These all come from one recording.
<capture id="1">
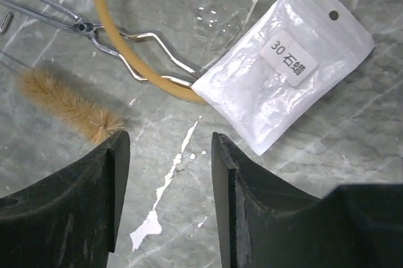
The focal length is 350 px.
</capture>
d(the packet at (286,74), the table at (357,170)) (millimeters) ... 76
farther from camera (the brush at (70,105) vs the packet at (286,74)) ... brush
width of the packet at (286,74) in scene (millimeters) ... 57
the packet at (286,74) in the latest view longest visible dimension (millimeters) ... 95
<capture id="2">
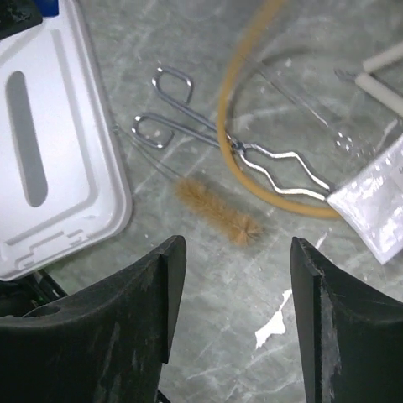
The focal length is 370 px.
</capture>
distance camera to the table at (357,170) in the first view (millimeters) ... 212
